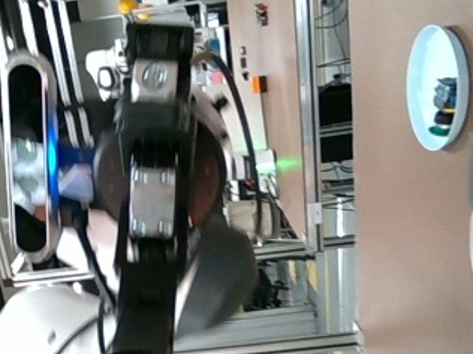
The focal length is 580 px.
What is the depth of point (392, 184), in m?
1.154
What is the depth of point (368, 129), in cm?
127.2
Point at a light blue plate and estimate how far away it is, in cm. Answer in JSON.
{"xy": [437, 56], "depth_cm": 84.1}
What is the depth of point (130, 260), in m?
0.278
